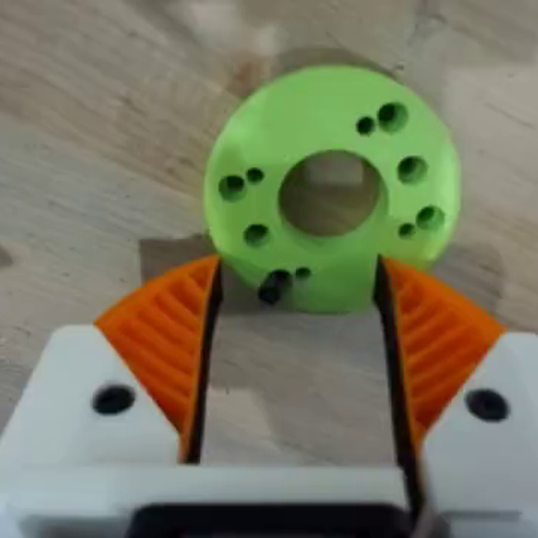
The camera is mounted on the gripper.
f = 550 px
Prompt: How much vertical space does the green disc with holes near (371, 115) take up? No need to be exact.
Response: In this pose, the height of the green disc with holes near (371, 115) is 2 cm.

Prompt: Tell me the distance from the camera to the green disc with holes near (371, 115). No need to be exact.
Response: The range from the camera to the green disc with holes near (371, 115) is 18 cm.

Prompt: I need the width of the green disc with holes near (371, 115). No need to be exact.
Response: Side to side, the width of the green disc with holes near (371, 115) is about 9 cm.

